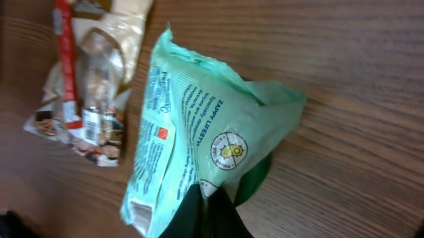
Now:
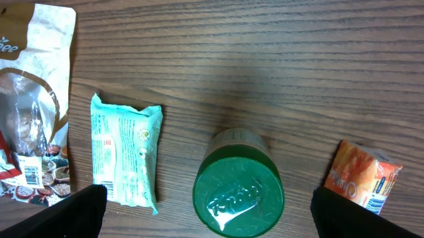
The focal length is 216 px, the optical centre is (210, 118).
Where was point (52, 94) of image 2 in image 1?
[122, 58]
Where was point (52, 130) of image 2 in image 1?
[115, 92]
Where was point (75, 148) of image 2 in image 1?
[132, 115]
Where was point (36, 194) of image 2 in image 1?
[91, 150]
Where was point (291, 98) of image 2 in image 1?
[395, 95]
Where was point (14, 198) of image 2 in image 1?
[73, 148]
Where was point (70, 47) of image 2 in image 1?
[147, 13]
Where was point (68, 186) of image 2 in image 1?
[117, 149]
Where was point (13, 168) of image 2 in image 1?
[78, 120]
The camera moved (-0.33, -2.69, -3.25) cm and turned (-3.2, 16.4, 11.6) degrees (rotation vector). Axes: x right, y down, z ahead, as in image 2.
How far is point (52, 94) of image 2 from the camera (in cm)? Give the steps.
Match in image 1: (122, 58)
Lens distortion: small
With the camera's turn undone = (122, 58) rotated by (3.2, -16.4, -11.6) degrees = (21, 62)
Shift in y = 62 - 94 = -32 px
Pixels from centre = 62 - 118 = -56 px
Depth = (focal length * move down - pixels from centre * move ahead) / shift = (216 * (-2.69) - (-56) * (-3.25)) / (-32) = (-581.04 - 182) / (-32) = -763.04 / (-32) = 23.8 cm
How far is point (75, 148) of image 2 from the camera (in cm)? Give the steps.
Match in image 1: (132, 115)
Lens distortion: small
With the camera's turn undone = (132, 115) rotated by (3.2, -16.4, -11.6) degrees = (52, 127)
Shift in x = 52 - 75 = -23 px
Pixels from centre = 52 - 210 = -158 px
Depth = (focal length * move right - pixels from centre * move ahead) / shift = (216 * (-0.33) - (-158) * (-3.25)) / (-23) = (-71.28 - 513.5) / (-23) = -584.78 / (-23) = 25.4 cm
